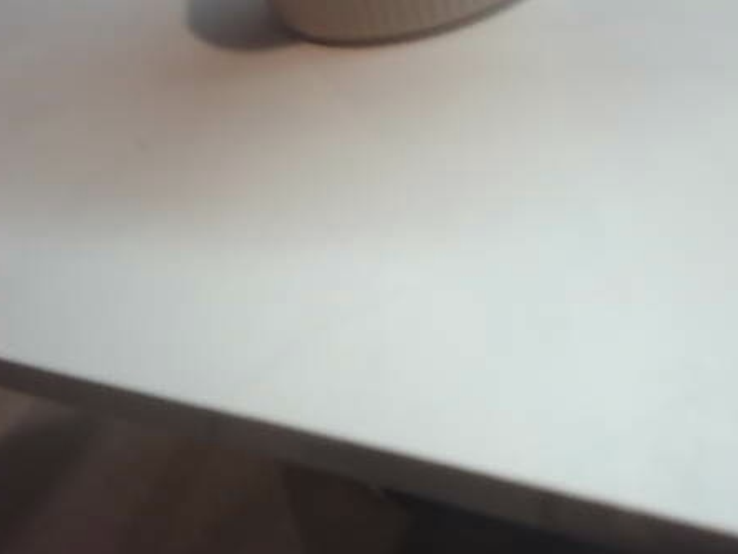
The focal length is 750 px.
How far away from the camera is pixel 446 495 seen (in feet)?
0.69

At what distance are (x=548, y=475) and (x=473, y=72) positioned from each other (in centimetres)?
23.9

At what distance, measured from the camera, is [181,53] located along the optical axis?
0.50 meters

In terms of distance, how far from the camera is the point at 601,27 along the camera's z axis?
378 millimetres

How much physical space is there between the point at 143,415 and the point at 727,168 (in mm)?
229

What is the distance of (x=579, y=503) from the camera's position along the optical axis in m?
0.19

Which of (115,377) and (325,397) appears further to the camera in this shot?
(115,377)

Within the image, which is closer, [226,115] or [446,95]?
[446,95]

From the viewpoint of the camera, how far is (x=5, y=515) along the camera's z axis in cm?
132.4

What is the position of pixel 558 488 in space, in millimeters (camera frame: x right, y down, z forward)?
(50, 56, 193)

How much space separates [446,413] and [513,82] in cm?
19.8

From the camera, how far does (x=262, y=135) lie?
1.276ft

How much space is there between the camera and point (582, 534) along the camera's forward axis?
0.19 metres

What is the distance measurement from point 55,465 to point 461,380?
132.3 cm

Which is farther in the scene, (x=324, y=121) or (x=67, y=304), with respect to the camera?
(x=324, y=121)

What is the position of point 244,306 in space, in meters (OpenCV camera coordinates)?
(-0.046, 0.011, 0.288)

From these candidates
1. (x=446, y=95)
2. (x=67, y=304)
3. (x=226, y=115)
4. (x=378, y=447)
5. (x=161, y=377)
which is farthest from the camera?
(x=226, y=115)

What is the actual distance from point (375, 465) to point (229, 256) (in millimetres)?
127

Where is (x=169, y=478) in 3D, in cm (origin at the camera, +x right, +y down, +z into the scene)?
(-32.8, 33.5, 127.6)

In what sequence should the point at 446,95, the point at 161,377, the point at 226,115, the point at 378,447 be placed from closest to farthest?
the point at 378,447 → the point at 161,377 → the point at 446,95 → the point at 226,115

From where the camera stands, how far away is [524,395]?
218mm

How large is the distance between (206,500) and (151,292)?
98.5 centimetres

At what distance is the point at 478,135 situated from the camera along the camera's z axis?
1.097 feet
